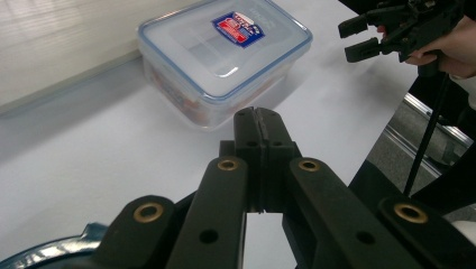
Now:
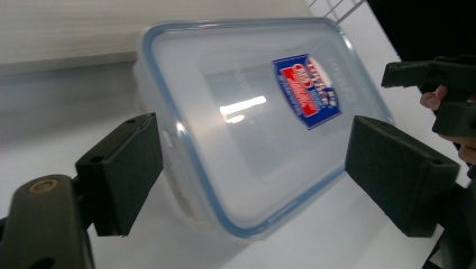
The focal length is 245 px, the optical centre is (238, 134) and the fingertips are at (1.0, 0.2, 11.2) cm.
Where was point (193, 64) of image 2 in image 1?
[167, 35]
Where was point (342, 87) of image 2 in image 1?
[263, 22]
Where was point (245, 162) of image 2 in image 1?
[210, 71]
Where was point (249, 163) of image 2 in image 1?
[213, 71]
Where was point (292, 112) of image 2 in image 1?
[231, 42]
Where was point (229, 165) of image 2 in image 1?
[202, 74]
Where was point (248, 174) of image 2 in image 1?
[214, 76]
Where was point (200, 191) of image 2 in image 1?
[191, 87]
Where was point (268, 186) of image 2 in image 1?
[227, 79]
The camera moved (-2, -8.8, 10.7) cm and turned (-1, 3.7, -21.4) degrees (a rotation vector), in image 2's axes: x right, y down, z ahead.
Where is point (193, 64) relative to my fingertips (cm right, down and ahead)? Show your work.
In image 1: (167, 35)
Lens distortion: small
With the camera's turn undone = (167, 35) rotated by (1, -3.7, 21.4) degrees = (192, 6)
Parallax in y = 6 − 64 = -58 px
Pixels from centre = 6 − 134 = -128 px
Depth = (focal length × move down − pixels from centre × move ahead) / parallax = (245 × (-8.8) − (-128) × 10.7) / (-58) = (-2156 − (-1369.6)) / (-58) = -786.4 / (-58) = 13.6 cm
Right of the camera = (x − centre x) × depth / focal length = (193 − 238) × 13.6 / 245 = -2.5 cm
Down from the camera = (y − centre y) × depth / focal length = (64 − 134) × 13.6 / 245 = -3.9 cm
From the fingertips = (right, down, depth) − fingertips = (-2.5, -3.9, 13.6) − (1.0, 0.2, 11.2) = (-3.5, -4.1, 2.4) cm
Is that point where the fingertips would close? no
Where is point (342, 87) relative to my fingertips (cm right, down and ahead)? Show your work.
In image 1: (263, 22)
Lens distortion: small
With the camera's turn undone = (263, 22) rotated by (1, -3.7, 21.4) degrees = (287, 32)
Parallax in x = 287 − 342 = -55 px
Pixels from centre = 287 − 238 = 49 px
Depth = (focal length × move right − pixels from centre × move ahead) / parallax = (245 × (-2) − 49 × 10.7) / (-55) = (-490 − 524.3) / (-55) = -1014.3 / (-55) = 18.4 cm
Right of the camera = (x − centre x) × depth / focal length = (342 − 238) × 18.4 / 245 = 7.8 cm
Down from the camera = (y − centre y) × depth / focal length = (87 − 134) × 18.4 / 245 = -3.5 cm
From the fingertips = (right, down, depth) − fingertips = (7.8, -3.5, 18.4) − (1.0, 0.2, 11.2) = (6.8, -3.7, 7.2) cm
Is that point where the fingertips would close? no
